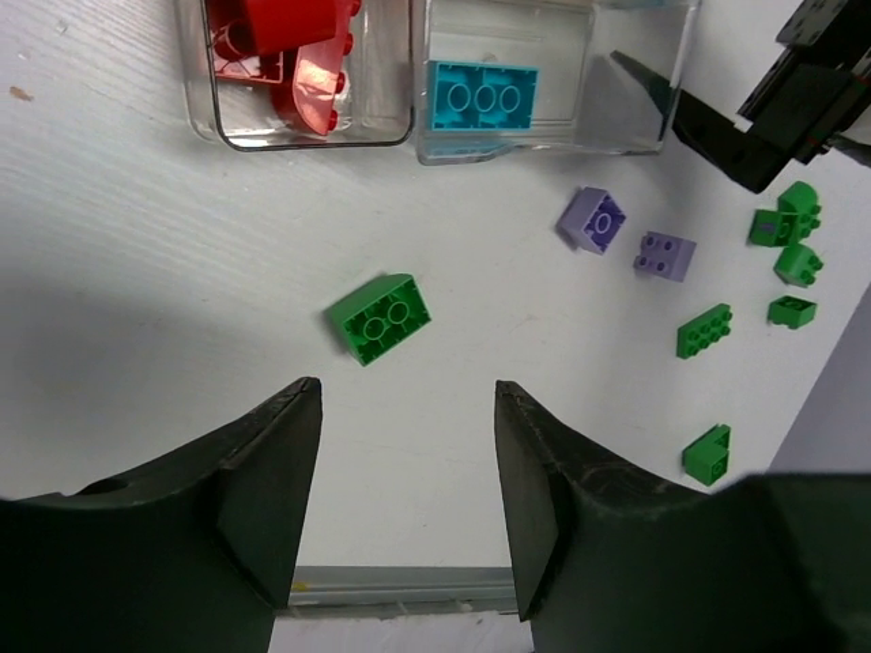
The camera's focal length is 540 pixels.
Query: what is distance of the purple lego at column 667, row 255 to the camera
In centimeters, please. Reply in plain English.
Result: Measured from the camera, the purple lego at column 667, row 255 is 39.9 centimeters away.
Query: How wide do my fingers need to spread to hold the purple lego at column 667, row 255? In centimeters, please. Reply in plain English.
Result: For the purple lego at column 667, row 255, the width is 3.5 centimeters.
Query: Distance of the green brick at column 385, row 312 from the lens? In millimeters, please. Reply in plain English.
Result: Relative to the camera, the green brick at column 385, row 312 sits at a depth of 292 millimeters.
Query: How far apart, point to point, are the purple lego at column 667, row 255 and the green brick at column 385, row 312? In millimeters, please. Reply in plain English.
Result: From the purple lego at column 667, row 255 to the green brick at column 385, row 312 it is 234 millimeters.
